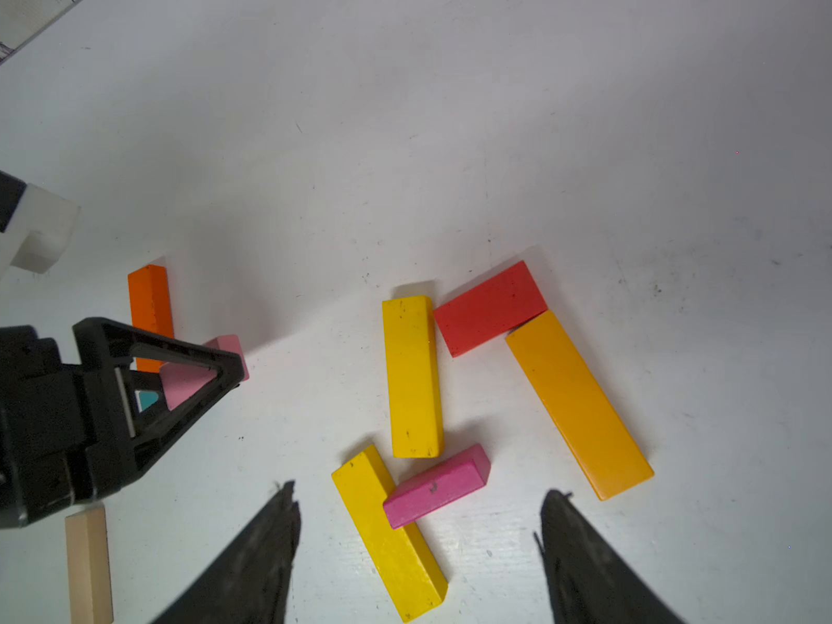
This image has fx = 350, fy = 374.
From the fingertips, the distance to the red block at (491, 308) comes to 13 cm.
The distance from the fingertips to the amber block at (580, 404) is 12 cm.
